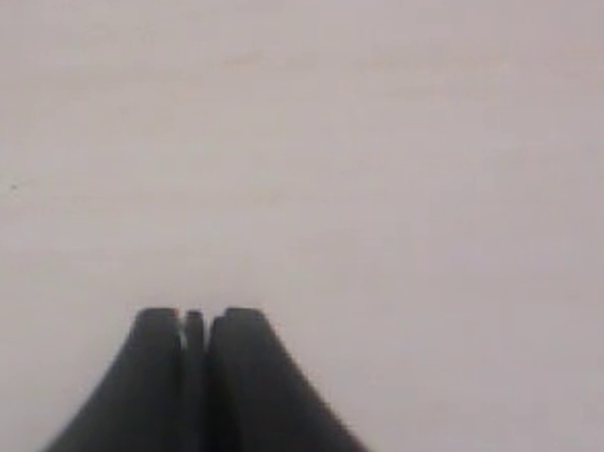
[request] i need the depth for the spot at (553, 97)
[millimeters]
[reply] The spot at (553, 97) sits 542mm from the camera.
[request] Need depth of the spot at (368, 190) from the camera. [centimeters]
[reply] The spot at (368, 190) lies at roughly 47.2cm from the camera.
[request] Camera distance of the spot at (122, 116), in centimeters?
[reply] From where the picture was taken, the spot at (122, 116) is about 52.6cm away.
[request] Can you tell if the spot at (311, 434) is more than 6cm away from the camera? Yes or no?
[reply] Yes
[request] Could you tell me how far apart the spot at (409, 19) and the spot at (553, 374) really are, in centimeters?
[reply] The vector from the spot at (409, 19) to the spot at (553, 374) has a length of 29.7cm.
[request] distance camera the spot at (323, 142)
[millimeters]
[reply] From the viewpoint of this photo, the spot at (323, 142) is 506mm away.
